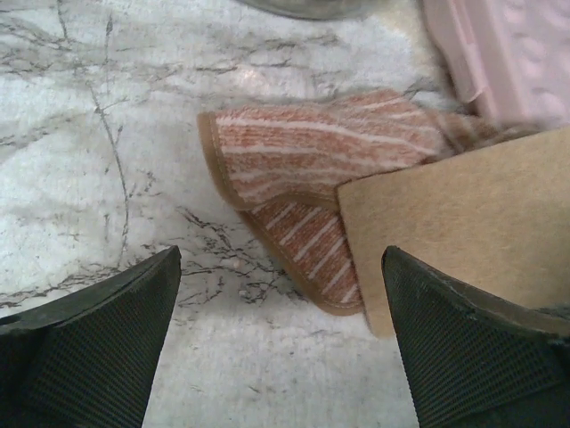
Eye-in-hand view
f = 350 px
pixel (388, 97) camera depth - 0.241m
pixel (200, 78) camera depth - 0.252m
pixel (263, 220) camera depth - 0.224m
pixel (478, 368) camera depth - 0.074m
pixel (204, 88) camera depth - 0.250m
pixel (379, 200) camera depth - 0.210m
